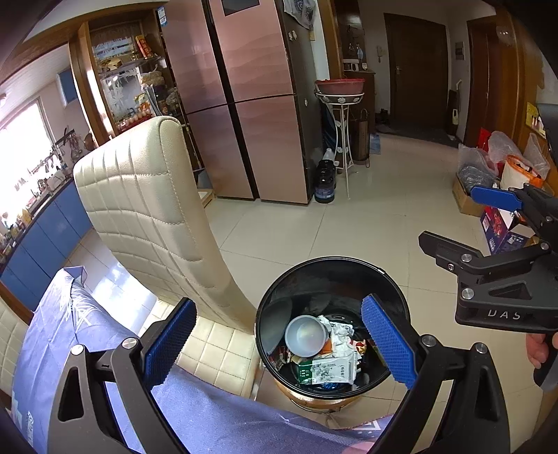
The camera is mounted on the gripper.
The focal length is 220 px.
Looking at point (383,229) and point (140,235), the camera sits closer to point (140,235).
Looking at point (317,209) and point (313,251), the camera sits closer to point (313,251).
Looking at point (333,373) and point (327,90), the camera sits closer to point (333,373).
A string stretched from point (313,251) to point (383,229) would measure 489 mm.
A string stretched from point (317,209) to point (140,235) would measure 1305 mm.
